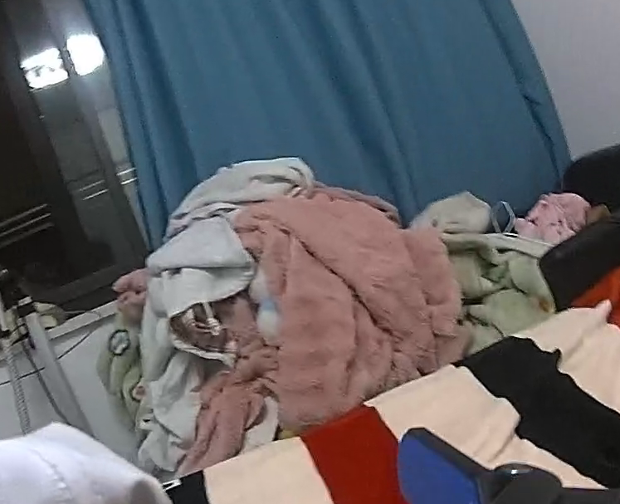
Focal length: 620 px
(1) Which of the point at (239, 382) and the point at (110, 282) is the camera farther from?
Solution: point at (110, 282)
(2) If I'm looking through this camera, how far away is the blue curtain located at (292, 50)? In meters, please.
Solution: 1.84
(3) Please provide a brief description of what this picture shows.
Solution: The picture shows a large heap of pink, white and green blankets or fabrics in front of a blue curtain beside a dark window, with a striped cloth in the foreground.
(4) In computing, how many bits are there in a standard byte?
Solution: Eight bits
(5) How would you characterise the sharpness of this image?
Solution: The image is somewhat soft and blurry.
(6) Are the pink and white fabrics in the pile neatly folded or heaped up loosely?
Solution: Heaped up loosely
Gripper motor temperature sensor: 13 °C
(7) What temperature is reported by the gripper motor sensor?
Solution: 13 °C
